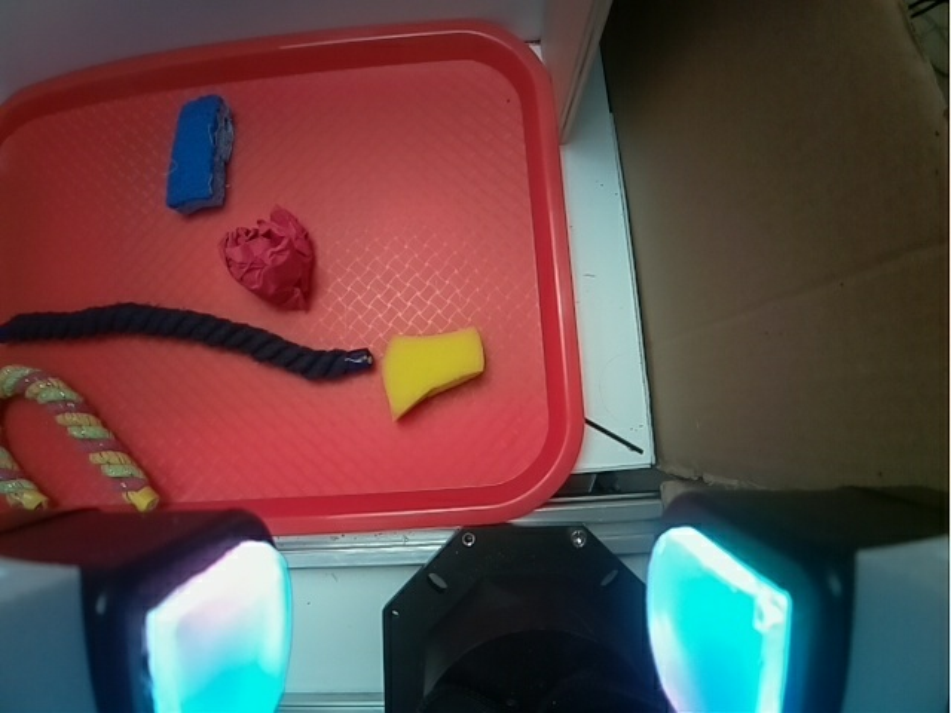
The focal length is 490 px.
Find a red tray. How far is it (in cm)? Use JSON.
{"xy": [552, 223], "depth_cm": 28.8}
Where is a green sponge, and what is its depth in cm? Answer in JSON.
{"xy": [431, 367], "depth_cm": 27.1}
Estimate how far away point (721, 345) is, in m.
0.22
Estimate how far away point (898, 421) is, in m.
0.12
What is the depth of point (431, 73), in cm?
31.0
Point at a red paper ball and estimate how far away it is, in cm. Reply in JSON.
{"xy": [274, 259], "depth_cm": 26.0}
